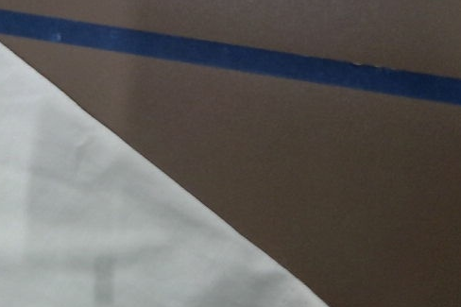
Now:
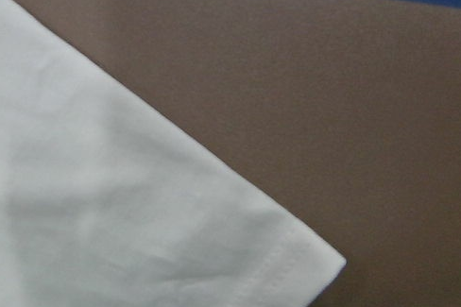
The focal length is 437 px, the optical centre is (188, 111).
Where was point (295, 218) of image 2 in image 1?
[294, 278]
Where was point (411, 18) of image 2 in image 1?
[393, 108]
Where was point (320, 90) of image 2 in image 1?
[316, 168]
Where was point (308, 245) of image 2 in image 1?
[306, 302]
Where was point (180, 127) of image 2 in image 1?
[197, 196]
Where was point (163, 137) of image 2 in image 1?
[182, 205]
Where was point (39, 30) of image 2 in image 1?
[79, 113]
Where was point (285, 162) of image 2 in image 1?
[286, 228]
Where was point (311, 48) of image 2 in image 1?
[308, 132]
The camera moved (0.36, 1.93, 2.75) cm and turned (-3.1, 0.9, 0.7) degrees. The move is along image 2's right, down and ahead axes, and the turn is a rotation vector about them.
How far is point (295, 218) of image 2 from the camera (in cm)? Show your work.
In image 1: (294, 278)
Lens distortion: small
Corrected for the turn = (294, 278) rotated by (3.1, -0.9, -0.7) degrees = (287, 250)
Shift in y = 250 - 218 = 32 px
Pixels from centre = 250 - 111 = 139 px
Depth = (focal length * move down - pixels from centre * move ahead) / shift = (437 * 1.93 - 139 * 2.75) / 32 = (843.41 - 382.25) / 32 = 461.16 / 32 = 14.4 cm
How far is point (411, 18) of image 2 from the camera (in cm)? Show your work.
In image 1: (393, 108)
Lens distortion: small
Corrected for the turn = (393, 108) rotated by (3.1, -0.9, -0.7) degrees = (385, 82)
Shift in y = 82 - 18 = 64 px
Pixels from centre = 82 - 111 = -29 px
Depth = (focal length * move down - pixels from centre * move ahead) / shift = (437 * 1.93 - (-29) * 2.75) / 64 = (843.41 - (-79.75)) / 64 = 923.16 / 64 = 14.4 cm
